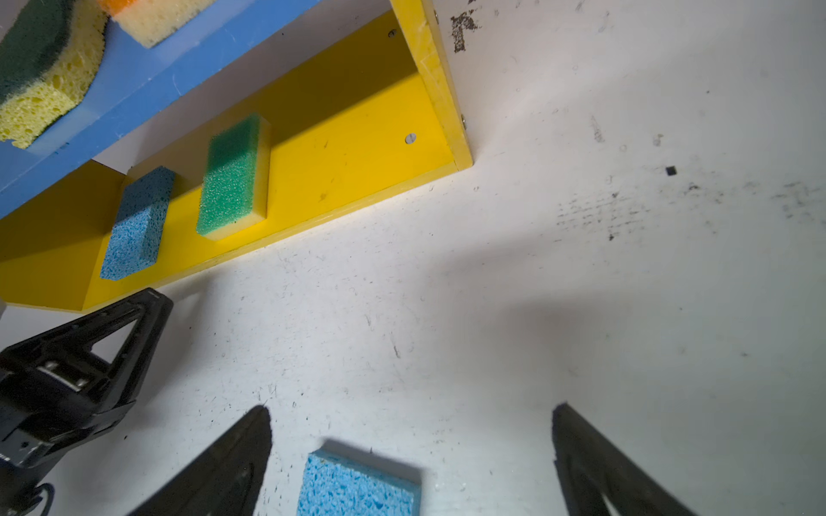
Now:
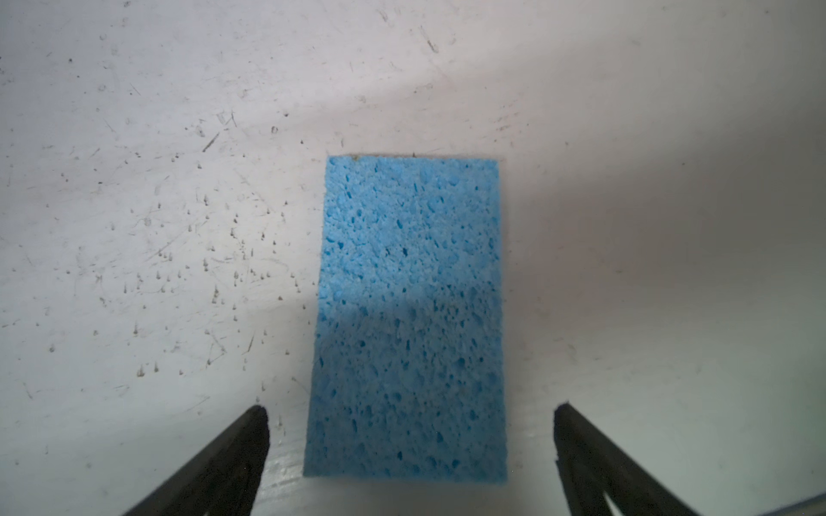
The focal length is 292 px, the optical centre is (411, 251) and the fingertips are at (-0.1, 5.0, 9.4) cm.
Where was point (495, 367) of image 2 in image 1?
out of view
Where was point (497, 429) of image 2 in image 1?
out of view
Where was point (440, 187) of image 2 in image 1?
[369, 507]
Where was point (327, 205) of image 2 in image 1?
[300, 496]
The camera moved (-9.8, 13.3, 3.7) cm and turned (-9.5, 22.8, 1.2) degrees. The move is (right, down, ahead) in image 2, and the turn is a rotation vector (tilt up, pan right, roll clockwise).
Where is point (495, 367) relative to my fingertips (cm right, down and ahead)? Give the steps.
In image 1: out of view, so can't triangulate
Depth by eye: about 11.1 cm
Right of the camera: about 3.2 cm
Down from the camera: about 4.2 cm
Offset = (right, down, depth) - fingertips = (3.2, 4.2, 11.1) - (-0.1, 5.0, 9.4) = (3.3, -0.8, 1.7) cm
Between the fingers? no
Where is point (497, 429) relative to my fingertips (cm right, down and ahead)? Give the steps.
In image 1: out of view, so can't triangulate
Depth by eye: about 10.8 cm
Right of the camera: about 3.2 cm
Down from the camera: about 6.2 cm
Offset = (right, down, depth) - fingertips = (3.2, 6.2, 10.8) - (-0.1, 5.0, 9.4) = (3.3, 1.2, 1.4) cm
Between the fingers? maybe
